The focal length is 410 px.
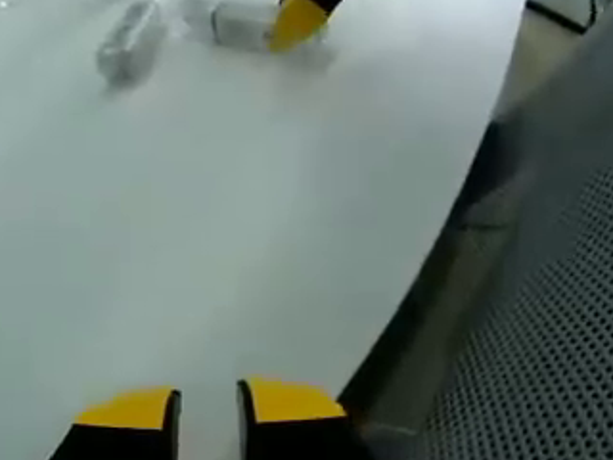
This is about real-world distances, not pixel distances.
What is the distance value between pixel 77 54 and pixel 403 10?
295 millimetres

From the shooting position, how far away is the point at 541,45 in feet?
5.303

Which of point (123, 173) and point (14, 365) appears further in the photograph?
point (123, 173)

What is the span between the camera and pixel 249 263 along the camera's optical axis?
189 millimetres

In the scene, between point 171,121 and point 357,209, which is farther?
point 171,121

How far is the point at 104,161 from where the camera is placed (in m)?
0.222

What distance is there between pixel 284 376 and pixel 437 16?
324 millimetres

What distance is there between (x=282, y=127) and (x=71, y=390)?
18.4 cm

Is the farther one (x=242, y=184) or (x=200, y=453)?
(x=242, y=184)

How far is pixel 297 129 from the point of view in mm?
237

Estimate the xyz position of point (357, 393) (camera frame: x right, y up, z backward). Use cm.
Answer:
(2.4, -7.0, -16.5)

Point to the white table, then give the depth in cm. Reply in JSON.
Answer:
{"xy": [169, 198], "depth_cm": 20.8}

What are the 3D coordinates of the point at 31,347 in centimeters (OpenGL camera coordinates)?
(-12.9, -6.1, -15.8)

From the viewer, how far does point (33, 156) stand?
224 millimetres

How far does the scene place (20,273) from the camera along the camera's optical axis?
179 millimetres

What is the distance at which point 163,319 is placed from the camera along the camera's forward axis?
17.3cm

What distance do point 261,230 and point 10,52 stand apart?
34.4cm

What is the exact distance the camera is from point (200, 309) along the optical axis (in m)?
0.176
